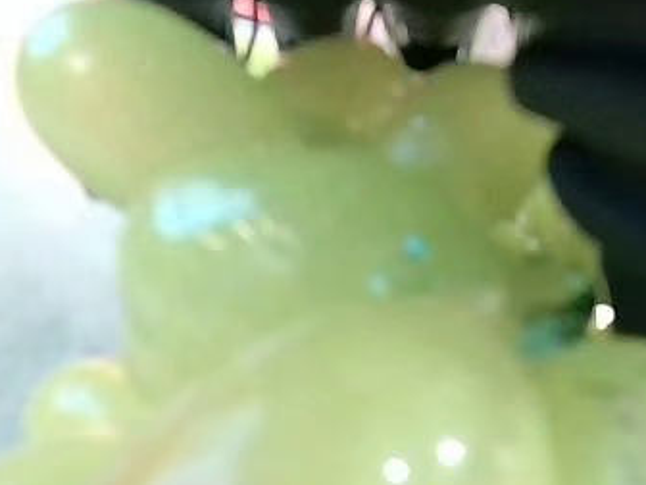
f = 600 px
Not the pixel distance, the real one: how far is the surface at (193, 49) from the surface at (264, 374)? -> It comes to 0.049 meters.
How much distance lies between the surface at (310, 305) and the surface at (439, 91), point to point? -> 0.041 meters
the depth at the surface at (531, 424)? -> Roughly 0.059 meters from the viewpoint.
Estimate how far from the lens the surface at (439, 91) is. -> 0.091 meters.
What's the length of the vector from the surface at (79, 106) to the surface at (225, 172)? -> About 0.021 meters apart.
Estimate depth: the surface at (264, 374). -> I'd say 0.062 meters.
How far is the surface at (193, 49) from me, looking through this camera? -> The surface at (193, 49) sits about 0.088 meters away.
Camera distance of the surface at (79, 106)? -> Depth: 0.082 meters.
